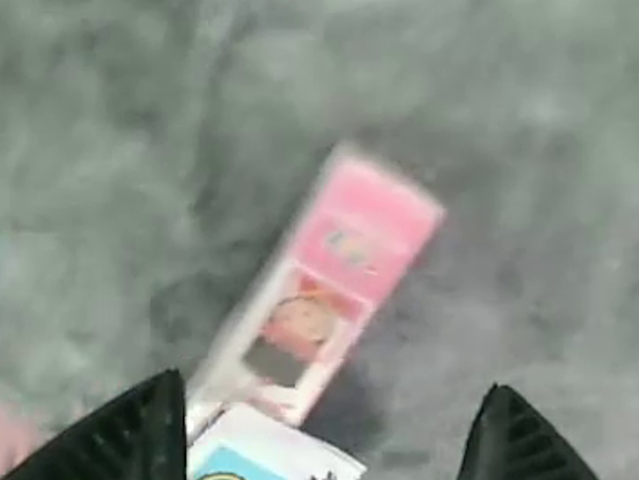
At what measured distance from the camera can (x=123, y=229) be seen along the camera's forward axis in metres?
0.136

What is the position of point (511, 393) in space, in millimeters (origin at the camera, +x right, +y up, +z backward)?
(29, -24, -126)

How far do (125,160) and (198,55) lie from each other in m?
0.021

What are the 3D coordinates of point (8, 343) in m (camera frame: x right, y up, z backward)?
(-0.055, -0.018, -0.140)

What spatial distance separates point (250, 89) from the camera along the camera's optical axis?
0.131 meters

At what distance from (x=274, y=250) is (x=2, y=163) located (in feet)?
0.156

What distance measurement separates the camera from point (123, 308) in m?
0.139

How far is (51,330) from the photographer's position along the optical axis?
140 millimetres

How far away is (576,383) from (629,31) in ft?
0.190

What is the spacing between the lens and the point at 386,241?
13.0 cm

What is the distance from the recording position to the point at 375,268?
0.430 feet

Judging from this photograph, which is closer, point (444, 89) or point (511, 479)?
point (511, 479)

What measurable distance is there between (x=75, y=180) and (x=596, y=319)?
0.297ft

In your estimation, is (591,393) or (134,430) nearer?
(134,430)

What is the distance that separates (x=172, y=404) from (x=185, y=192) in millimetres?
36

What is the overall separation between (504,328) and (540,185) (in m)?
0.025

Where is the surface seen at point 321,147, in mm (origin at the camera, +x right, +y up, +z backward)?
(0, 15, -133)

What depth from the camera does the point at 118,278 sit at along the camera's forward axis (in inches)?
5.43

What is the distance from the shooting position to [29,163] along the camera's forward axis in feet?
0.436

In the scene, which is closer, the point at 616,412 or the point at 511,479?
the point at 511,479

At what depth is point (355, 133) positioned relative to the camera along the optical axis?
133 millimetres
